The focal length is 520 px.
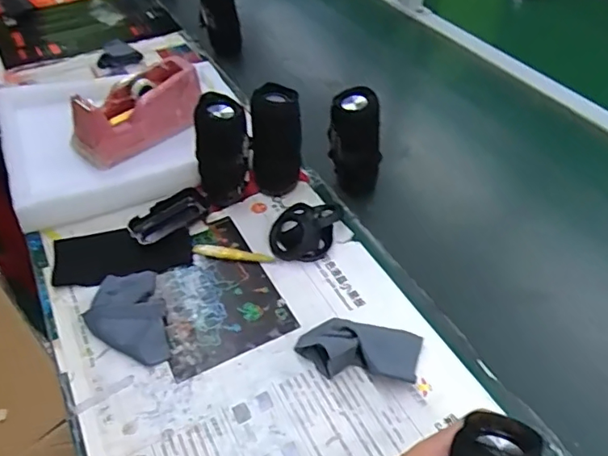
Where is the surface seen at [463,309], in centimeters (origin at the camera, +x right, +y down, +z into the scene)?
(25.2, 12.9, 81.1)

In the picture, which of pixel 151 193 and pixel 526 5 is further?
pixel 526 5

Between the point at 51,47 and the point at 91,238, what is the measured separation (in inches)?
25.96

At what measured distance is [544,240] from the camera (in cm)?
88.7

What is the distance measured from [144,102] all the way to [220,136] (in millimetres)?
181

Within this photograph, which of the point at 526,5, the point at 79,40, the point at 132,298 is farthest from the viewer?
the point at 526,5

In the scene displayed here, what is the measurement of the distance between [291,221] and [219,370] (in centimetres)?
20.8

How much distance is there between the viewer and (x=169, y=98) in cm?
77.6

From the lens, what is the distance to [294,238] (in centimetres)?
66.2

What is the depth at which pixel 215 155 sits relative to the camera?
26.33 inches

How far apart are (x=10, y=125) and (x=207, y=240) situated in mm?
446

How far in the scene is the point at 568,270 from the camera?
0.867 m

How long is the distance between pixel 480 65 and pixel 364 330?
1020 millimetres

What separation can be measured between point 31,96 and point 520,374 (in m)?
0.906

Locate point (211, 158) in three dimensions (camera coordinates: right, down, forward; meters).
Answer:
(-0.121, -0.091, 0.680)

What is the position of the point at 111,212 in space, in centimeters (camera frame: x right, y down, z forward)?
(-27.5, -2.2, 75.0)

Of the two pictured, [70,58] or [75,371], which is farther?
[70,58]

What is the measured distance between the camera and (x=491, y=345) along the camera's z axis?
0.813 metres

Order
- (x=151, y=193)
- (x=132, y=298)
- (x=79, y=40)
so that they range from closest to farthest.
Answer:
(x=132, y=298) < (x=151, y=193) < (x=79, y=40)

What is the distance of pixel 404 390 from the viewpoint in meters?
0.524

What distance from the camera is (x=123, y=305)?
60.2 centimetres

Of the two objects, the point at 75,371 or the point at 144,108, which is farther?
the point at 144,108

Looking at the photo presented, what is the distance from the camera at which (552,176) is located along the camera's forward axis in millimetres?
919
